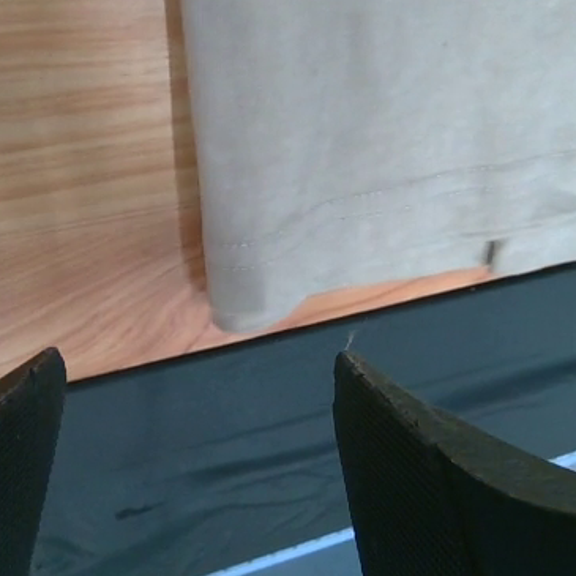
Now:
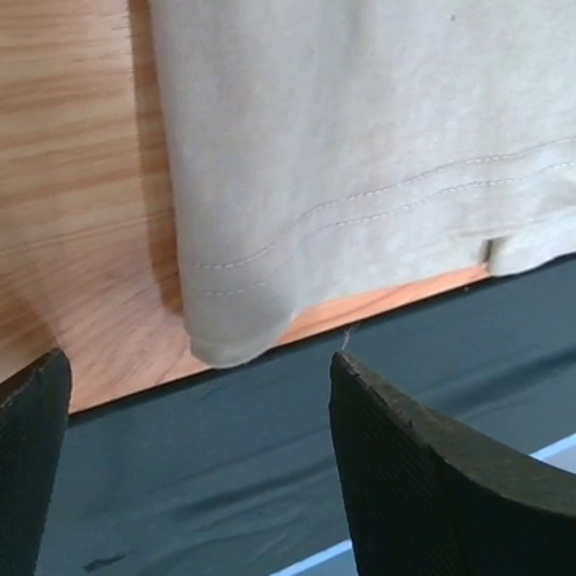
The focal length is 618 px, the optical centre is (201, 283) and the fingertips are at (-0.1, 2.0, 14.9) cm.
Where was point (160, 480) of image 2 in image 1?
[185, 441]
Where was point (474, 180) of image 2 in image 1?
[470, 186]
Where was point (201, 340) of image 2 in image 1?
[220, 310]
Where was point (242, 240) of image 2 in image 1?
[254, 224]
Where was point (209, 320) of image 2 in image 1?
[227, 292]
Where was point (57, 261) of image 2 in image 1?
[104, 237]
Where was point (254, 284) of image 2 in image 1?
[265, 263]
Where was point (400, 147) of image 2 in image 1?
[399, 154]
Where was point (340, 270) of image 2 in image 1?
[345, 260]
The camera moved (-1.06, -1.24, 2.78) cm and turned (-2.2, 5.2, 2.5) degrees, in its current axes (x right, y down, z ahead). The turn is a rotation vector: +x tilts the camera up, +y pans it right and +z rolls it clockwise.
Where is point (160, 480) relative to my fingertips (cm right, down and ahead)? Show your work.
In image 1: (185, 441)
Lens distortion: small
With the camera's turn undone = (185, 441) rotated by (2.2, -5.2, -2.5) degrees = (135, 419)
Disparity in y = 419 - 480 = -61 px
Pixels from centre = 419 - 283 = 136 px
Depth = (focal length * move down - pixels from centre * move ahead) / disparity = (618 * (-1.24) - 136 * 2.78) / (-61) = (-766.32 - 378.08) / (-61) = -1144.4 / (-61) = 18.8 cm
Right of the camera = (x - centre x) * depth / focal length = (160 - 201) * 18.8 / 618 = -1.2 cm
Down from the camera = (y - centre y) * depth / focal length = (480 - 283) * 18.8 / 618 = 6.0 cm
From the fingertips = (right, down, depth) - fingertips = (-1.2, 6.0, 18.8) - (-0.1, 2.0, 14.9) = (-1.1, 4.0, 3.9) cm
Between the fingers? no
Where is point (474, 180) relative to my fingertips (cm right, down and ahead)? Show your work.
In image 1: (470, 186)
Lens distortion: small
With the camera's turn undone = (470, 186) rotated by (2.2, -5.2, -2.5) degrees = (402, 155)
Disparity in x = 402 - 474 = -72 px
Pixels from centre = 402 - 201 = 201 px
Depth = (focal length * move right - pixels from centre * move ahead) / disparity = (618 * (-1.06) - 201 * 2.78) / (-72) = (-655.08 - 558.78) / (-72) = -1213.86 / (-72) = 16.9 cm
Right of the camera = (x - centre x) * depth / focal length = (474 - 201) * 16.9 / 618 = 7.5 cm
Down from the camera = (y - centre y) * depth / focal length = (180 - 283) * 16.9 / 618 = -2.8 cm
From the fingertips = (right, down, depth) - fingertips = (7.5, -2.8, 16.9) - (-0.1, 2.0, 14.9) = (7.6, -4.8, 2.0) cm
Between the fingers? no
